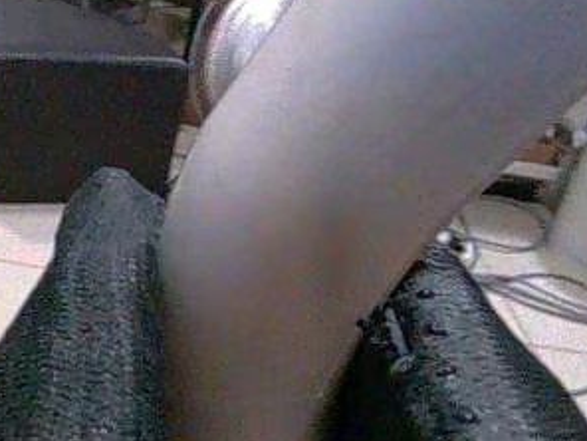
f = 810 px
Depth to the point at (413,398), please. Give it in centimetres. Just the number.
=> 6.5
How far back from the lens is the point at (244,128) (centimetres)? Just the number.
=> 6.9
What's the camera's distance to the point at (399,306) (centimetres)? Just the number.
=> 7.3
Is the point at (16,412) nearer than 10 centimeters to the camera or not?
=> yes
